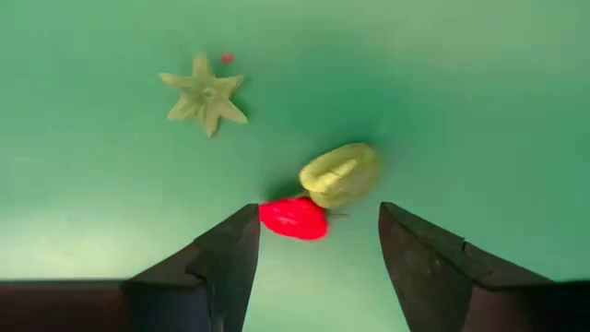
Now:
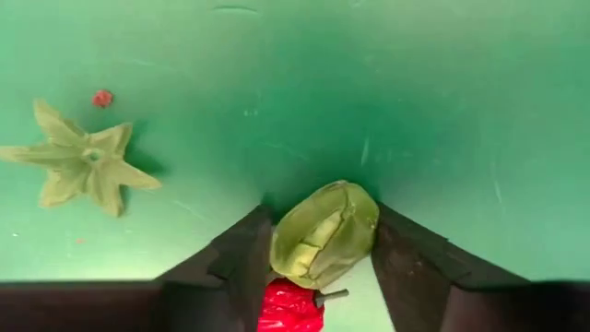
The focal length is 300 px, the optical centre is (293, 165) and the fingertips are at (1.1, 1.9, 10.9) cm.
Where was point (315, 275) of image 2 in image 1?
[332, 195]
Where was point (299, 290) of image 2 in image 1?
[315, 206]
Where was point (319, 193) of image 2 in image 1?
[345, 147]
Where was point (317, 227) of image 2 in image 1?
[340, 165]
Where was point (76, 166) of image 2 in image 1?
[196, 97]
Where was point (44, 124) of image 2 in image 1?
[195, 65]
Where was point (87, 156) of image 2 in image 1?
[204, 92]
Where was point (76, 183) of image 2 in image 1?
[193, 108]
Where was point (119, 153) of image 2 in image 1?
[227, 95]
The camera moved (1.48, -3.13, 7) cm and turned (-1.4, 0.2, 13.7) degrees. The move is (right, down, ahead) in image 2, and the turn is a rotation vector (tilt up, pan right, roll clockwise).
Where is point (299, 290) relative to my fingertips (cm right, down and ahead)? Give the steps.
Same point in image 1: (315, 206)
Lens distortion: small
Without the rotation = (315, 206) rotated by (1.4, -0.2, -13.7) degrees = (322, 192)
Disparity in y = 192 - 290 = -98 px
Pixels from centre = 192 - 165 = 27 px
Depth = (focal length · move down - pixels from centre · move ahead) / disparity = (300 · (-3.13) - 27 · 7) / (-98) = (-939 - 189) / (-98) = -1128 / (-98) = 11.5 cm
Right of the camera = (x - centre x) · depth / focal length = (299 - 293) · 11.5 / 300 = 0.2 cm
Down from the camera = (y - centre y) · depth / focal length = (290 - 165) · 11.5 / 300 = 4.8 cm
From the fingertips = (right, down, depth) - fingertips = (0.2, 4.8, 11.5) - (1.1, 1.9, 10.9) = (-0.9, 2.9, 0.6) cm
Between the fingers? no
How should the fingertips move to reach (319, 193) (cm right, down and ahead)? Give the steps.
Same point in image 1: (345, 147)
Lens distortion: small
Without the rotation = (345, 147) rotated by (1.4, -0.2, -13.7) degrees = (337, 128)
Disparity in y = 128 - 193 = -65 px
Pixels from centre = 128 - 165 = -37 px
Depth = (focal length · move down - pixels from centre · move ahead) / disparity = (300 · (-3.13) - (-37) · 7) / (-65) = (-939 - (-259)) / (-65) = -680 / (-65) = 10.5 cm
Right of the camera = (x - centre x) · depth / focal length = (319 - 293) · 10.5 / 300 = 0.9 cm
Down from the camera = (y - centre y) · depth / focal length = (193 - 165) · 10.5 / 300 = 1.0 cm
From the fingertips = (right, down, depth) - fingertips = (0.9, 1.0, 10.5) - (1.1, 1.9, 10.9) = (-0.2, -0.9, -0.4) cm
Between the fingers? yes
